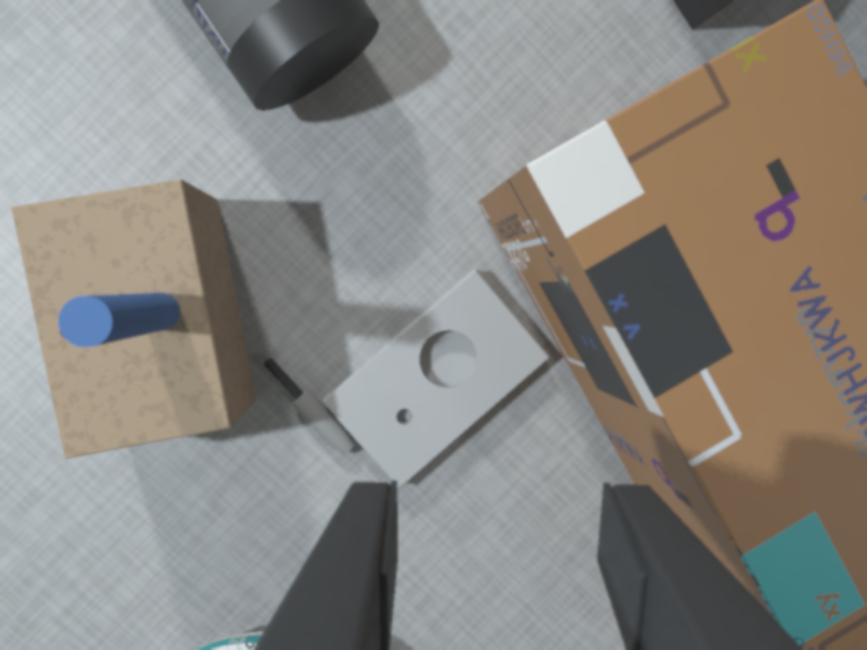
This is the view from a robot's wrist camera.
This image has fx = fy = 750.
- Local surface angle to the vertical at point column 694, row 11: 0°
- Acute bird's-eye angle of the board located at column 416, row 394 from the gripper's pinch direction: 41°
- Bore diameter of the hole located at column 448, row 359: 2.2 cm
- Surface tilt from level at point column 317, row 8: 17°
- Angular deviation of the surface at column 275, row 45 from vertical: 68°
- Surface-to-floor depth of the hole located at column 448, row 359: 0.6 cm
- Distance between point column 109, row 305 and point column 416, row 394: 13.1 cm
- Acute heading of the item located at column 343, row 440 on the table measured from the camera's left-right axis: 48°
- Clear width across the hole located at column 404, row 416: 0.6 cm
